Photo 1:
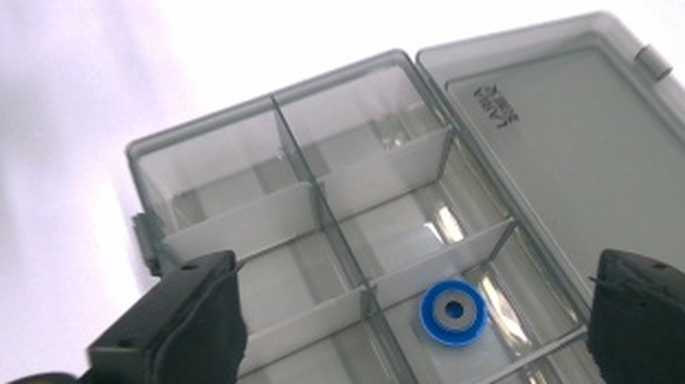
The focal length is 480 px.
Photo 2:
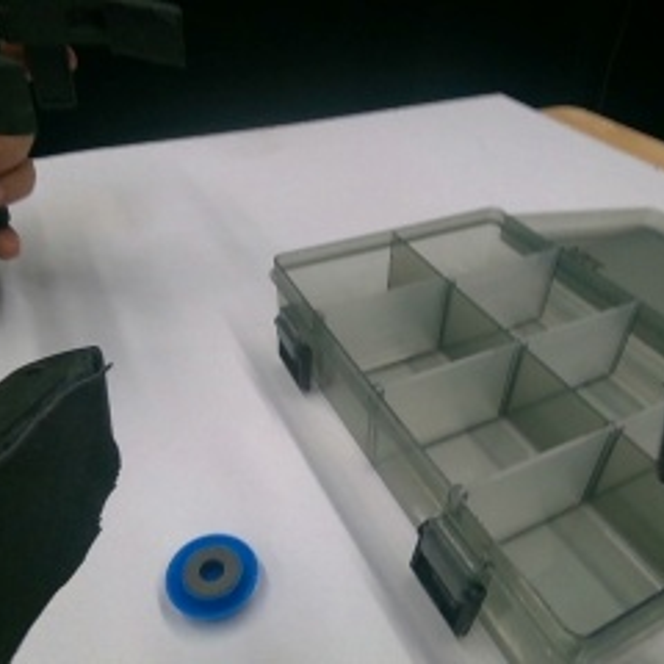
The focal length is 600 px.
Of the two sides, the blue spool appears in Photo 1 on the right.
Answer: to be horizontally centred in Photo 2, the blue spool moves right.
